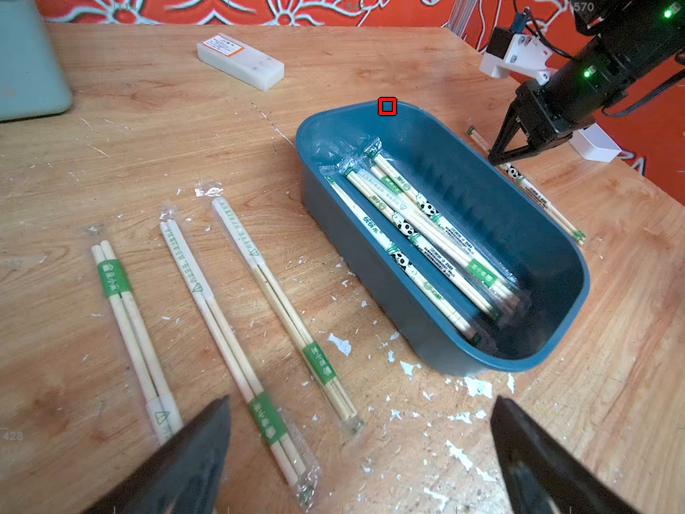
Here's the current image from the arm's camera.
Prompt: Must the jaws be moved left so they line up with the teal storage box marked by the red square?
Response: No.

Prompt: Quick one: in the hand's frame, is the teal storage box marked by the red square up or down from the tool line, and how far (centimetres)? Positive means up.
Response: +7.7

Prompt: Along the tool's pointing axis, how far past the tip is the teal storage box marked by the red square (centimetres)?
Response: 26.8

